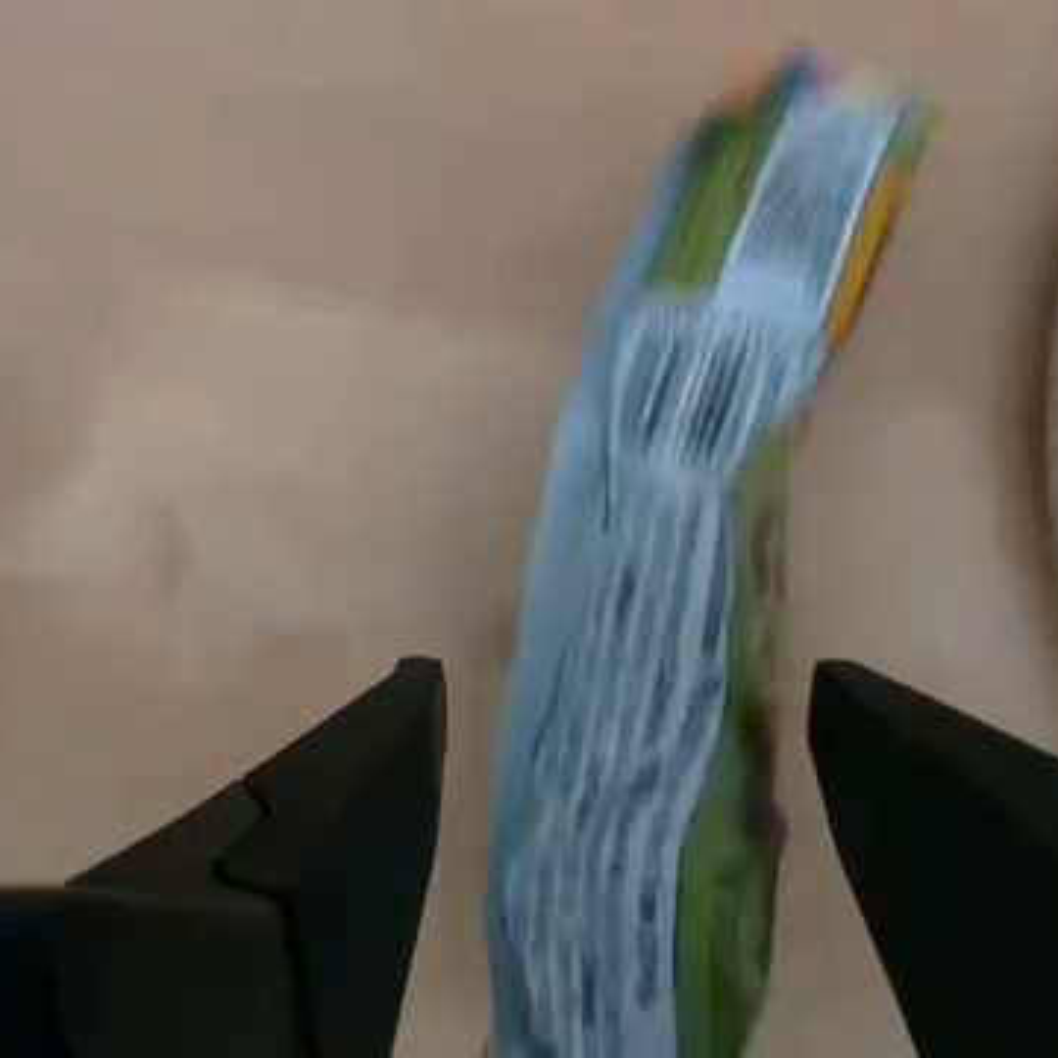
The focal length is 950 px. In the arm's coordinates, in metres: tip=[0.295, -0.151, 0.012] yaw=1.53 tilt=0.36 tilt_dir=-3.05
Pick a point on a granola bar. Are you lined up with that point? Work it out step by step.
Granola bar: at (668, 559)
Where the gripper would land: (628, 694)
Error right in the picture ≈ 0.004 m
Error up in the picture ≈ 0.016 m
Picture right, in the arm's axes = (cos(yaw), sin(yaw)) = (cos(1.53), sin(1.53)) = (0.041, 0.999)
Picture up, in the arm's axes = (-sin(yaw), cos(yaw)) = (-0.999, 0.041)
Move = error right · picture right + error up · picture up = 0.004 · (0.041, 0.999) + 0.016 · (-0.999, 0.041) = (-0.016, 0.005) m
Goal = tip + move = (0.295, -0.151) + (-0.016, 0.005) = (0.279, -0.146) m
Distance to move = √((-0.016)² + 0.005²) = 0.017 m
Lined up (within 0.02 m)? 0.017 < 0.02, so yes
